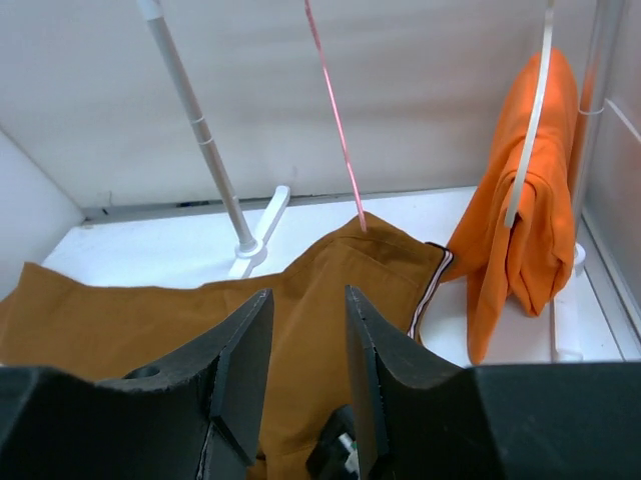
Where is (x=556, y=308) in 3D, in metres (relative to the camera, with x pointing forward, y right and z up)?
(0.511, 0.305, -0.086)

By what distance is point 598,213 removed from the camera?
1.966 ft

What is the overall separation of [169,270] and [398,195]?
48.1 centimetres

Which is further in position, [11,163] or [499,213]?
[11,163]

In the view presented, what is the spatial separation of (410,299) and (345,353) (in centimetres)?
10.5

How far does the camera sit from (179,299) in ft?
2.335

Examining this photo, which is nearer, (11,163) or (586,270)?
(586,270)

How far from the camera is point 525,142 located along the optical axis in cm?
36.4

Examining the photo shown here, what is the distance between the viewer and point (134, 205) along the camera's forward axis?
100.1cm

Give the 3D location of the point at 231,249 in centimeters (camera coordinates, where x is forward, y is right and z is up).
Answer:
(79.0, -18.1, -1.3)

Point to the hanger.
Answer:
[338,121]

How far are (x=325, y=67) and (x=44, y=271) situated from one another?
2.323ft

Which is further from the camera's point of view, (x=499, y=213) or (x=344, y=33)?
(x=344, y=33)

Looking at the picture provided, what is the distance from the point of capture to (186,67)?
717 mm

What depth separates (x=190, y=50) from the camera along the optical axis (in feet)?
2.275

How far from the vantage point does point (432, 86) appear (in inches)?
26.90

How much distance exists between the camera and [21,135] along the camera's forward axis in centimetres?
87.2

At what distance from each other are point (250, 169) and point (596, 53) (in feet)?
2.110
